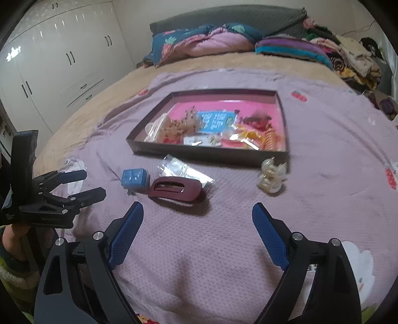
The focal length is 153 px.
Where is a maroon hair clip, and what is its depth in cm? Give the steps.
Pixel: (175, 190)
Endpoints: (174, 200), (177, 176)
Span in pixels = √((177 - 174)² + (200 - 176)²) = 24 px
Physical span ≈ 3.2 cm
Distance = focal length · physical span / span in pixels = 153 · 3.2 / 24 = 20.4 cm
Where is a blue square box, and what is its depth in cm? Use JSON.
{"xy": [133, 178], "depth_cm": 23.4}
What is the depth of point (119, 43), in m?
1.80
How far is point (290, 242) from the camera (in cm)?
6.7
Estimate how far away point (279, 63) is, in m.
0.64
